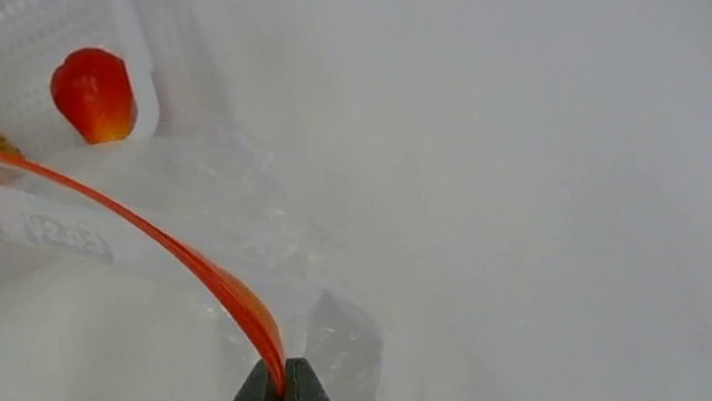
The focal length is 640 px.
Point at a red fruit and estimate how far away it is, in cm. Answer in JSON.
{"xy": [91, 88], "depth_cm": 47.1}
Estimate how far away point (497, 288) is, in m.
0.39
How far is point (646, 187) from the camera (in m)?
0.39
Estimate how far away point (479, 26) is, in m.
0.47
